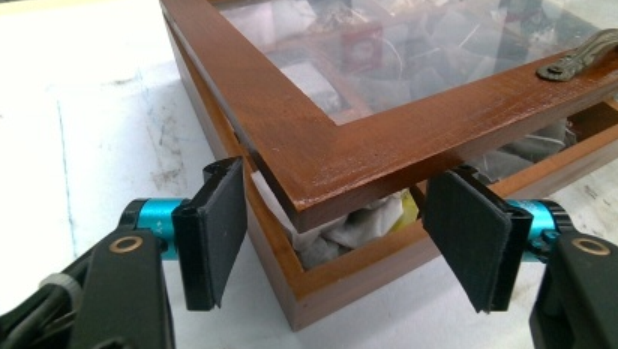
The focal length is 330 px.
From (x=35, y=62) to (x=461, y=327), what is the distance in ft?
1.08

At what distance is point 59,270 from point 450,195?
174mm

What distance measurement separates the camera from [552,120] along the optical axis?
103 millimetres

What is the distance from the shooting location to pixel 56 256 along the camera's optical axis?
6.11 inches

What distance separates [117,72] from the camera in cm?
24.1

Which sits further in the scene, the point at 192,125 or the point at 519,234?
the point at 192,125

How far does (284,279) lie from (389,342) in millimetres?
67

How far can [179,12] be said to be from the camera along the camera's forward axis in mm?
167

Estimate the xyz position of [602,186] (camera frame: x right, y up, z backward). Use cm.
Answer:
(18.4, -0.7, -20.3)

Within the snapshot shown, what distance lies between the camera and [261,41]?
183 millimetres

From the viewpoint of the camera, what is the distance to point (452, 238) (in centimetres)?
8.6

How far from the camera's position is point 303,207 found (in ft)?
0.23

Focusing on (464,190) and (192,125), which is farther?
(192,125)

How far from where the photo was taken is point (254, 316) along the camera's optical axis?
0.14 meters

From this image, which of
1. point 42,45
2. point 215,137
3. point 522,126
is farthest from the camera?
point 42,45

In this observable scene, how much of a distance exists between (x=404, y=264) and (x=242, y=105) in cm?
9.3

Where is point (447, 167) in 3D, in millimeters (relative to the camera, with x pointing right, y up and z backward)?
(38, 2, -88)

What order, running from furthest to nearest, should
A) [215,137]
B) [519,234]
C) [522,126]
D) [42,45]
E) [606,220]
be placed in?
[42,45]
[606,220]
[215,137]
[522,126]
[519,234]

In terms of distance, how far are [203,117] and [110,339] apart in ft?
0.48

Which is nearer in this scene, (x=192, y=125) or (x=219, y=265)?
(x=219, y=265)

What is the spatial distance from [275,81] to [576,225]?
19.0 cm

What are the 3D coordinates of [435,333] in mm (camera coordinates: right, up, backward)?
(57, -71, -145)

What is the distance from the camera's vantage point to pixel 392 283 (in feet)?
0.52
